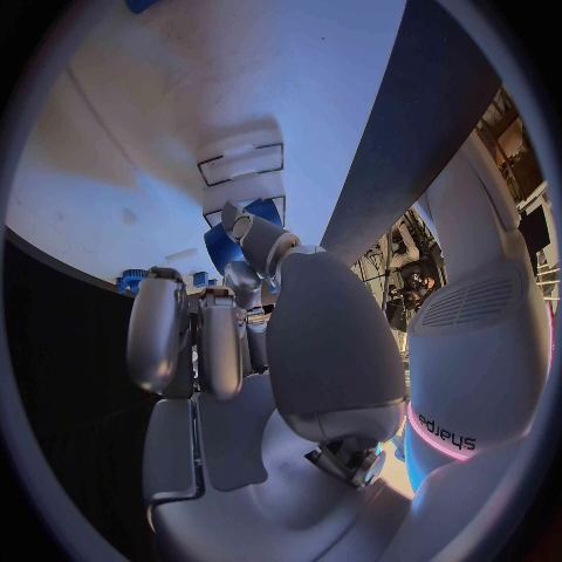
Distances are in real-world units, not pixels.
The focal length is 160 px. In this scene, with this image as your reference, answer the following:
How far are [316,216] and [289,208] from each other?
0.132ft

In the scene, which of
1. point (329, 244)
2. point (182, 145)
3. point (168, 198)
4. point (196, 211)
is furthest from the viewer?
point (329, 244)

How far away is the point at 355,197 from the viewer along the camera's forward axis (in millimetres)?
160

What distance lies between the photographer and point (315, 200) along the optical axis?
15.6cm

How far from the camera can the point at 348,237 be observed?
248mm

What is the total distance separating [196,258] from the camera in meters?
0.208

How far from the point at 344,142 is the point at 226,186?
0.094 meters

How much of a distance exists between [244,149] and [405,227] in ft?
8.174

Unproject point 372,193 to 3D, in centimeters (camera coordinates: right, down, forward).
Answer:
(11.5, -8.3, 15.7)

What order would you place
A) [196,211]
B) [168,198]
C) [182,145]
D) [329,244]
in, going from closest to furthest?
[182,145] → [168,198] → [196,211] → [329,244]

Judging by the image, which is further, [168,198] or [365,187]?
[365,187]

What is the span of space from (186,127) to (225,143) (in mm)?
26

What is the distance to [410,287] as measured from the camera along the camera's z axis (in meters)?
1.916

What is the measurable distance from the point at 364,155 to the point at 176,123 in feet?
0.476

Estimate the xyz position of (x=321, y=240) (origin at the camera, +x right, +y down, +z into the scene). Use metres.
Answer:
(0.072, -0.051, 0.242)

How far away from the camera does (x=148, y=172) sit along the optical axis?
82 mm

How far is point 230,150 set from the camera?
8.2 centimetres

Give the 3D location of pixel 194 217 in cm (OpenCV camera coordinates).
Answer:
(-8.1, -5.1, 14.0)

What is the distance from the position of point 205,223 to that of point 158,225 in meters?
0.051

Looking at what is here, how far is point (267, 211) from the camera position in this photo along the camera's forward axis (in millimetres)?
115

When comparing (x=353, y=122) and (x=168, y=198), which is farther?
(x=168, y=198)

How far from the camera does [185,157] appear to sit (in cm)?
8.6

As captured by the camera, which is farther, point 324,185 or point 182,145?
point 324,185
